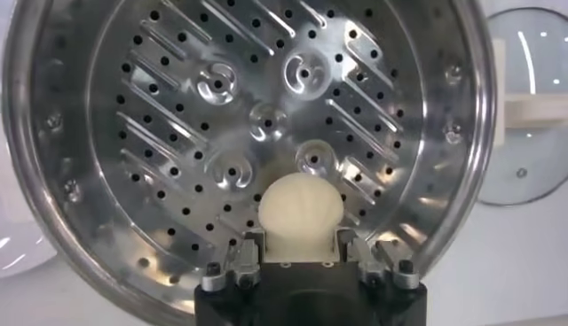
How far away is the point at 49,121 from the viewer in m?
0.186

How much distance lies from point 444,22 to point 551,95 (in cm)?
30.0

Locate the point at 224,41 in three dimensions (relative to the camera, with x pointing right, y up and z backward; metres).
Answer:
(-0.050, 0.098, -0.230)

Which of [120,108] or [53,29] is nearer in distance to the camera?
[53,29]

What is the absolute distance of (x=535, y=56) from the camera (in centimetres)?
40.8

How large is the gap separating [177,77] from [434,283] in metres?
0.422

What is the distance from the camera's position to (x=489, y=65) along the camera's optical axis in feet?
0.624

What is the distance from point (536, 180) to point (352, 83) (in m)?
0.353

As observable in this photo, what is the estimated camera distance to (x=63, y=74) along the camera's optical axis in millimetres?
195

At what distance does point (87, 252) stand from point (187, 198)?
8.6 cm

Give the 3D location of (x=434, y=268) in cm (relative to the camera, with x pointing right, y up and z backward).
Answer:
(20.8, -14.5, -41.4)

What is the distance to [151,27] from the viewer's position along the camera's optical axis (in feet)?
0.732

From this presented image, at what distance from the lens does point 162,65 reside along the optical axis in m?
0.229

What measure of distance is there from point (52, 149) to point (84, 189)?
3.5 cm

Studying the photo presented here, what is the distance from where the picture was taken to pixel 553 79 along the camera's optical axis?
16.13 inches

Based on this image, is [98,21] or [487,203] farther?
[487,203]

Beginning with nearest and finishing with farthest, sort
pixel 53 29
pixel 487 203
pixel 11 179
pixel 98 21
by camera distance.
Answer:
pixel 53 29
pixel 98 21
pixel 11 179
pixel 487 203

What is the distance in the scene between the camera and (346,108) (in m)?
0.252

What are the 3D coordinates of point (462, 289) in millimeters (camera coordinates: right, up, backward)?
(254, -178, -423)

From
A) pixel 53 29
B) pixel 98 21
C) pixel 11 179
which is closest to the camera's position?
pixel 53 29

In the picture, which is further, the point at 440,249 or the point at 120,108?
the point at 120,108

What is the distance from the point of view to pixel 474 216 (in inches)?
16.20

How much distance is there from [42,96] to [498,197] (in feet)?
1.681
